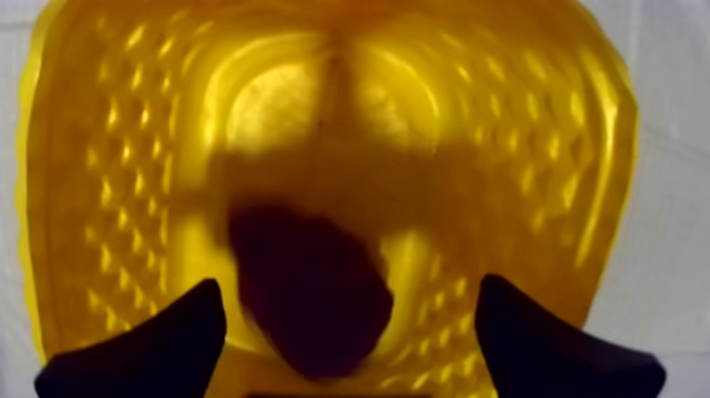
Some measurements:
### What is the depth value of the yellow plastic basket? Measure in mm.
187 mm

